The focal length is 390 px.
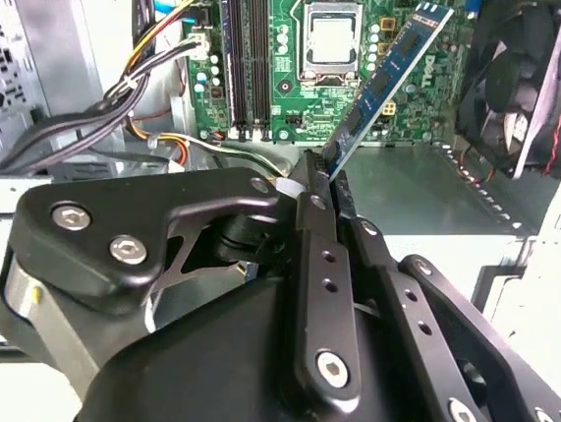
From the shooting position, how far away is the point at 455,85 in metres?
0.329

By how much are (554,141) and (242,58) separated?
0.228 m

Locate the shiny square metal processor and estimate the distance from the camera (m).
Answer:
(332, 36), 0.306 m

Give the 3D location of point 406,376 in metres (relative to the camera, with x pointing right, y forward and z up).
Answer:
(0.025, 0.076, -0.032)

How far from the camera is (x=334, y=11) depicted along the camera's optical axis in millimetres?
298

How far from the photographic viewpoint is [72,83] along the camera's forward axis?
35.4 centimetres

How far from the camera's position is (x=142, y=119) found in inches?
14.20

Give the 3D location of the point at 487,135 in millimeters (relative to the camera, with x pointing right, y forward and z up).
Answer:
(139, 256, 51)

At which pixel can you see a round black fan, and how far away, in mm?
(523, 71), 215 mm

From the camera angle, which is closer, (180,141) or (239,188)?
(239,188)

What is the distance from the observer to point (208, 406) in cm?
5.9

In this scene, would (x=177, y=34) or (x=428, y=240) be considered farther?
(x=177, y=34)

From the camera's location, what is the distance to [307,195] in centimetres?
13.3

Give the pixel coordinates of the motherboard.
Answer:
(409,13)

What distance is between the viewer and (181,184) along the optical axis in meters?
0.102

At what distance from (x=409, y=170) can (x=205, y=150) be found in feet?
0.590

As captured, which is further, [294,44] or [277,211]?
[294,44]

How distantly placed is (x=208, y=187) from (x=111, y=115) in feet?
0.703

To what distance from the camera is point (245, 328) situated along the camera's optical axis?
0.249 ft

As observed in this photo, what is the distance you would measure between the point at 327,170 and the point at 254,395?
0.110 m
